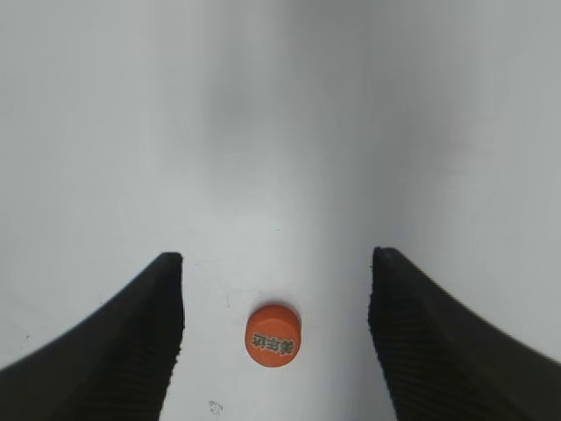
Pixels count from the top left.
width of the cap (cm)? 2.8
